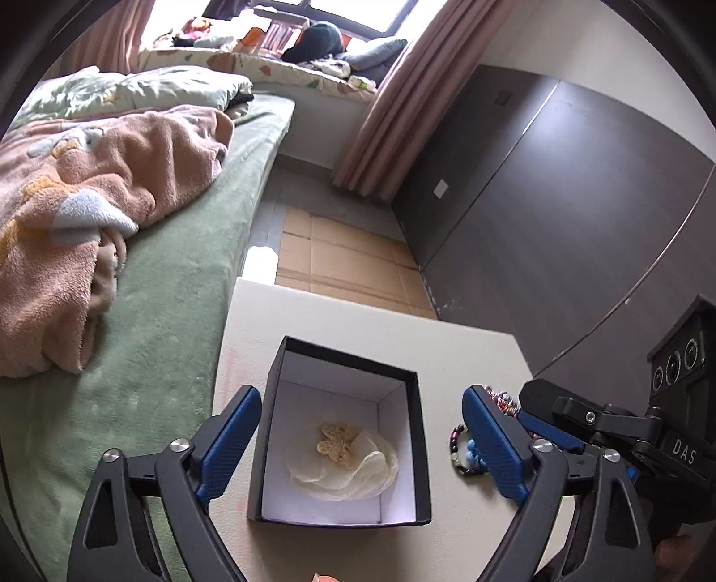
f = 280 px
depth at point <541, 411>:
4.1 inches
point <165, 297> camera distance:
8.1 inches
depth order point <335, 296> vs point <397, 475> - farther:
point <335, 296>
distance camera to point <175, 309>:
8.1 inches
